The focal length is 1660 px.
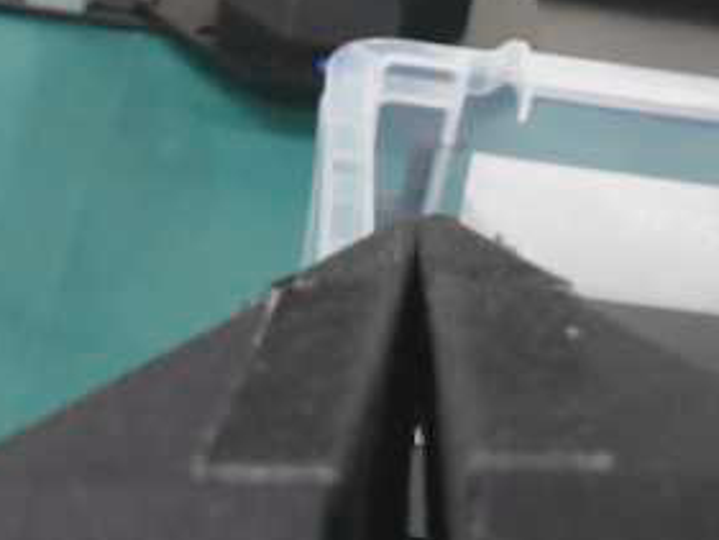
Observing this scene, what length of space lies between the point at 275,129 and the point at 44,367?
0.632 ft

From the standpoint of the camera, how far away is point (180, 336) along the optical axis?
0.61m

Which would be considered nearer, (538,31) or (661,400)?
(661,400)

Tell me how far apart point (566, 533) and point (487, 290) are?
0.147 ft

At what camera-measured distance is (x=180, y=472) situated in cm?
9.4

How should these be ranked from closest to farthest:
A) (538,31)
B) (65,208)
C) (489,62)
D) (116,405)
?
1. (116,405)
2. (489,62)
3. (65,208)
4. (538,31)

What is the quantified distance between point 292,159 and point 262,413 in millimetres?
617

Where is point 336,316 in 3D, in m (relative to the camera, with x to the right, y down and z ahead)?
(-0.002, 0.003, 0.122)

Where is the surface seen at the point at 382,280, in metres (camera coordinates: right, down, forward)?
(0.002, 0.001, 0.132)

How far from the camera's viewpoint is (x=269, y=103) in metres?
0.76

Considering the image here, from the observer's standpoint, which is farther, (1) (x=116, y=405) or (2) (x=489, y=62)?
(2) (x=489, y=62)

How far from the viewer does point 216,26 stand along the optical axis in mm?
753

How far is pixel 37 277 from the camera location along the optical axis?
2.055 ft

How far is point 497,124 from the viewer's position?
1.576ft

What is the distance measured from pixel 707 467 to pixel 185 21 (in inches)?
26.75

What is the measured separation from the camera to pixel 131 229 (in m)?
0.66

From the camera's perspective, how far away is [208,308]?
24.50 inches

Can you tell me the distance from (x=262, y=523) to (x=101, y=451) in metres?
0.01

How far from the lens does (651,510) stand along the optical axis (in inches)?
3.48

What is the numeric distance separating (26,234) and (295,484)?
56.6cm

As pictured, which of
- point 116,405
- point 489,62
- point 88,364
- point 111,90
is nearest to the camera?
point 116,405

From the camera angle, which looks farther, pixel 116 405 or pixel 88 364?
pixel 88 364

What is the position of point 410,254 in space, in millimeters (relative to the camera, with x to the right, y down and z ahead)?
(4, -1, 141)
